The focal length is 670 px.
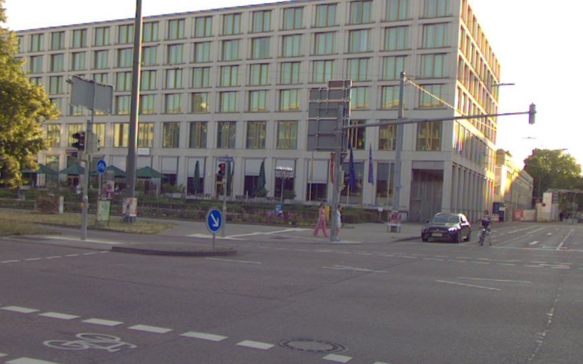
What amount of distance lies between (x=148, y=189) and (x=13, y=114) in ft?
151

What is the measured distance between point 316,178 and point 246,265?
194 ft

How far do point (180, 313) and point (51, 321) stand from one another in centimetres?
166

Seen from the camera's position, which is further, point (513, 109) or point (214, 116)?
point (214, 116)

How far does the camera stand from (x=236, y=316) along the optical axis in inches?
328

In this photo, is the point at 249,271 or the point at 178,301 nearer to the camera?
the point at 178,301

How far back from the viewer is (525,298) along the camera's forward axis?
462 inches

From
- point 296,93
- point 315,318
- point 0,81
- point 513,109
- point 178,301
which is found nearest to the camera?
point 315,318

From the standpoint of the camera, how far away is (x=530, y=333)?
8485 millimetres

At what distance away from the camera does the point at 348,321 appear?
8500 millimetres

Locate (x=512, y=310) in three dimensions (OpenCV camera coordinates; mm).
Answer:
(3120, 1797, 10156)

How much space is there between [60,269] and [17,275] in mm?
1134

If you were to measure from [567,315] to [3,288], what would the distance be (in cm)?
845

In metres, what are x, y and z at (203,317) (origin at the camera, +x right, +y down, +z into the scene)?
(-1.09, 1.61, 8.12)

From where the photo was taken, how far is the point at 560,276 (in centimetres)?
1598

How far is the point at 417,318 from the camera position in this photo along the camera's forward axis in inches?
357

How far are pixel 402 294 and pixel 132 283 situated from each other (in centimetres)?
450

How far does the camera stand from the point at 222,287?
11.1m

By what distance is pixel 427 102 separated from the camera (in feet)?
230

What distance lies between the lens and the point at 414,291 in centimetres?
1175

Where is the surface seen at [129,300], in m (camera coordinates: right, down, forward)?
(-2.30, 1.63, 9.29)

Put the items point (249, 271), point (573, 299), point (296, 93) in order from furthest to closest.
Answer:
point (296, 93)
point (249, 271)
point (573, 299)

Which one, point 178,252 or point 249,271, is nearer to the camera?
point 249,271
